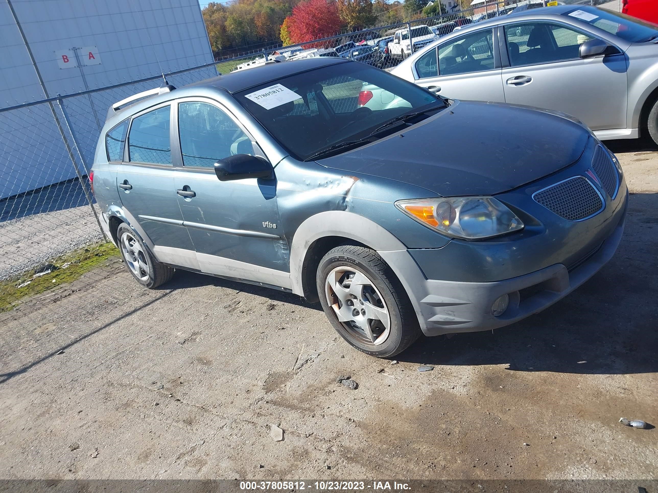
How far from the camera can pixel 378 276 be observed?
121 inches

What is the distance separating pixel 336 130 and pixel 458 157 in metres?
1.02

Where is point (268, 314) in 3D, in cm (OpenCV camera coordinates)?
(-50, 56, 443)

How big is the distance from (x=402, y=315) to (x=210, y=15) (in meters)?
58.0

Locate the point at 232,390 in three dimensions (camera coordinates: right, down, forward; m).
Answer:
(-0.64, 0.95, 3.56)

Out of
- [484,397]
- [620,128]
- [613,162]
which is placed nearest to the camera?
[484,397]

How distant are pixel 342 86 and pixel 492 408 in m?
2.65

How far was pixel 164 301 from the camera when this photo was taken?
208 inches

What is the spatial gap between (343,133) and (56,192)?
1101cm

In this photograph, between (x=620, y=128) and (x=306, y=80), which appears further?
(x=620, y=128)

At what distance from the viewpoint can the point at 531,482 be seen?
7.64 ft

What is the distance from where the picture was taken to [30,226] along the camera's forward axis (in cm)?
996

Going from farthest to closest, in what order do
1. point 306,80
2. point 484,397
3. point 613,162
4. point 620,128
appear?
1. point 620,128
2. point 306,80
3. point 613,162
4. point 484,397

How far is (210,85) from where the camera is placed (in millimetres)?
4137

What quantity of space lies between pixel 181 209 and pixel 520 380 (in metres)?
2.84

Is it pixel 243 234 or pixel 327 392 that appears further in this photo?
pixel 243 234

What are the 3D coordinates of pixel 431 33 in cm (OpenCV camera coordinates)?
(411, -859, 2161)

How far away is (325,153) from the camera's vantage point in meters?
3.54

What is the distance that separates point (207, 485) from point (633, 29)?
6034 millimetres

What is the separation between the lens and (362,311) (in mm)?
3346

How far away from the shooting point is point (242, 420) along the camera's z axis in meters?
3.23

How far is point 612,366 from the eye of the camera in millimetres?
2910

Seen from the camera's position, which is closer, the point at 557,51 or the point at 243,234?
the point at 243,234
